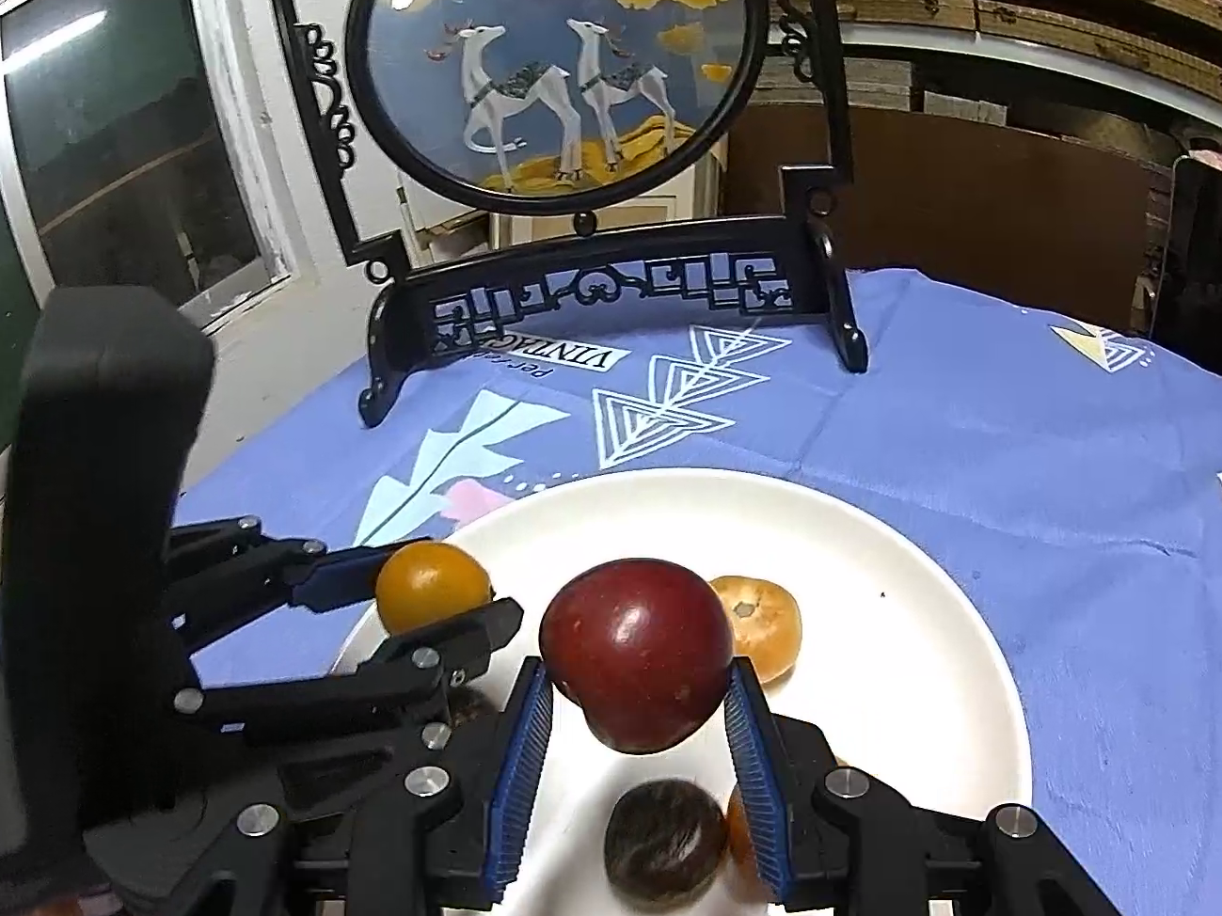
Q1. Pick the farther one: the white plate or the dark red apple. Answer in a sentence.
A1. Of the two, the white plate and the dark red apple, the farther is the white plate.

Q2. would the dark red apple be more than 50 mm across
A2. No

Q3. how far away is the white plate at (905,677) from the dark red apple at (638,648)
[mm] Answer in a sentence.
A3. A string stretched from the dark red apple at (638,648) to the white plate at (905,677) would measure 140 mm.

